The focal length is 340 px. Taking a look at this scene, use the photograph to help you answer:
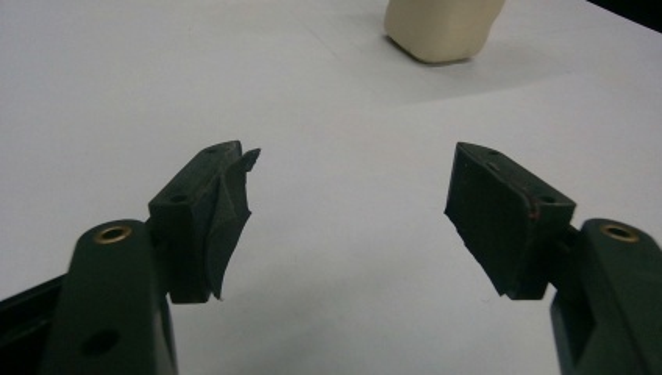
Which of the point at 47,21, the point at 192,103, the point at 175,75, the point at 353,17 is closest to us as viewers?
the point at 192,103

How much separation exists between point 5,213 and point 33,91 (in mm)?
103

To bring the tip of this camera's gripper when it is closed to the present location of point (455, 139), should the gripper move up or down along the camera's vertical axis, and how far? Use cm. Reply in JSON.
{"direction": "up", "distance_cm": 2.9}

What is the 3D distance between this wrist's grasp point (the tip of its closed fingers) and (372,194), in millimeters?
86

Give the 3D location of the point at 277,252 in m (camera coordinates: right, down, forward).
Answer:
(-0.025, 0.030, 0.157)

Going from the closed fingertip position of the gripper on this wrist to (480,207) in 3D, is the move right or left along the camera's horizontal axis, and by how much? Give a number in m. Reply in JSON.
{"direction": "right", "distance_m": 0.037}

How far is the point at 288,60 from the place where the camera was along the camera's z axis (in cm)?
28.6

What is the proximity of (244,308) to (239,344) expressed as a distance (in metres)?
0.014

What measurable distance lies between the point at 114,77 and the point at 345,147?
0.556 ft

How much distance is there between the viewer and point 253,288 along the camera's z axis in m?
0.144

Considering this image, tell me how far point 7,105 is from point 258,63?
162 mm

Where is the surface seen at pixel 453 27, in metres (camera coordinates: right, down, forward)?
(0.103, -0.136, 0.285)

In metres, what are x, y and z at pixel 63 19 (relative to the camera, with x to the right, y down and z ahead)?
(-0.223, -0.140, 0.280)

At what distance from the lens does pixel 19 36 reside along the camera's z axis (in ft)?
0.830

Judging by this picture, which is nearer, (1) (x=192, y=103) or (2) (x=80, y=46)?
(1) (x=192, y=103)

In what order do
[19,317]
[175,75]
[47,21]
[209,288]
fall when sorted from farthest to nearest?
[47,21]
[175,75]
[209,288]
[19,317]

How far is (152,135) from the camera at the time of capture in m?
0.200

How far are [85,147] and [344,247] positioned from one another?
0.502 feet

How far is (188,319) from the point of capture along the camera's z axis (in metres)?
0.131

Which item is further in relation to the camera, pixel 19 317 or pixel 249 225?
pixel 249 225

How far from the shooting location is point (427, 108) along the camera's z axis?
0.863ft

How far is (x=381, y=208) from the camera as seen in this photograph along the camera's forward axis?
0.607 ft

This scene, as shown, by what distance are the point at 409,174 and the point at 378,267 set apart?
0.072 metres

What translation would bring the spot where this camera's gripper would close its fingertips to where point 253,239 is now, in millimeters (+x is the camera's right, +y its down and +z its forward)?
(-41, 29, 53)

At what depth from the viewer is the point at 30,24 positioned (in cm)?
26.8

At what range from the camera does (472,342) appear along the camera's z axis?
5.53 inches

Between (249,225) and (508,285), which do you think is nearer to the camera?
(508,285)
